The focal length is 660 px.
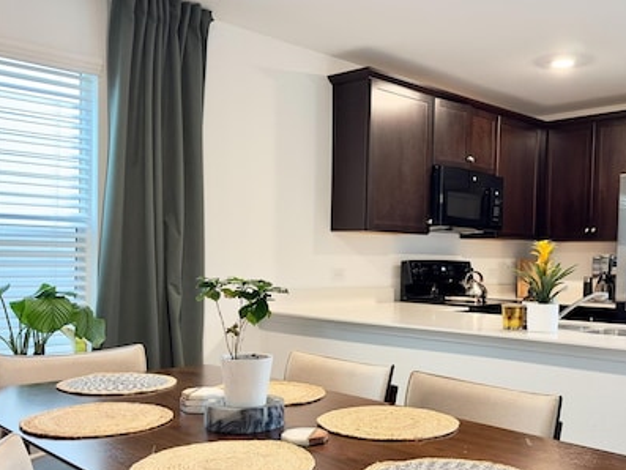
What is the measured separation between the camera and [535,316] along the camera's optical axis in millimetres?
2530

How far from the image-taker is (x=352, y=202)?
393 cm

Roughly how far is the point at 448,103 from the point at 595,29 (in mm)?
1131

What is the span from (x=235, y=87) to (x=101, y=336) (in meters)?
1.60

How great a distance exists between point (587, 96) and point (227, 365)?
4075 mm

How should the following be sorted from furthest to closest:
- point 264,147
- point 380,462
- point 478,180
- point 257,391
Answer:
point 478,180, point 264,147, point 257,391, point 380,462

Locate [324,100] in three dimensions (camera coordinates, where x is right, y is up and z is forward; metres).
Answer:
(0.07, 0.81, 4.05)

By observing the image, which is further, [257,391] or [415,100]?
[415,100]

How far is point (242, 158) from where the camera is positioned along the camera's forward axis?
3.65m

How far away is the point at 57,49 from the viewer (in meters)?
3.06

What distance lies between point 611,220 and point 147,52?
11.0ft

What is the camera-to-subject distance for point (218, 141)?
11.6 ft

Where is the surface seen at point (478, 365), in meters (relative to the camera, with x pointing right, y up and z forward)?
(0.68, -0.53, 2.60)

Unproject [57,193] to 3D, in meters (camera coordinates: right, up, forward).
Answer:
(-1.13, 0.18, 3.10)

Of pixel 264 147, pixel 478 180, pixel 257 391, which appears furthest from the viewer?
pixel 478 180

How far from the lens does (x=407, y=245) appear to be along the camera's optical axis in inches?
181

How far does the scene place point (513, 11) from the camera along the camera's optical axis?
3.19m

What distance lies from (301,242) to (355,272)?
0.51 metres

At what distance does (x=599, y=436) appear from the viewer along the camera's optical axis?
2236 mm

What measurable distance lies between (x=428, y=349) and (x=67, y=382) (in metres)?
1.43

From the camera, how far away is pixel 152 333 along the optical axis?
3092mm

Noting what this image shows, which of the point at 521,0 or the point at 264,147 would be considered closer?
the point at 521,0

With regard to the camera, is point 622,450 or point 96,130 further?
point 96,130
